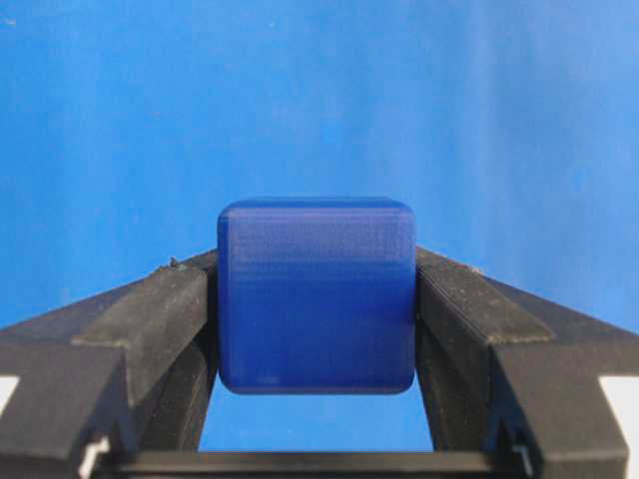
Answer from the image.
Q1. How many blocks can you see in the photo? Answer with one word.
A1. One

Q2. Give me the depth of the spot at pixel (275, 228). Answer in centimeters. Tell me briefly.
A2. Maybe 13.4 centimeters.

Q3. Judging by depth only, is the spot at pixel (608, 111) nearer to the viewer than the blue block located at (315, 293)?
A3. no

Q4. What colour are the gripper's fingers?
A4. Black or dark grey

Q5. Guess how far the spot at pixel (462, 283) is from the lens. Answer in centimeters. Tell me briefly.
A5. About 12.4 centimeters from the camera.

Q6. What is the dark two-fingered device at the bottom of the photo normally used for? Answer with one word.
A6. Gripping

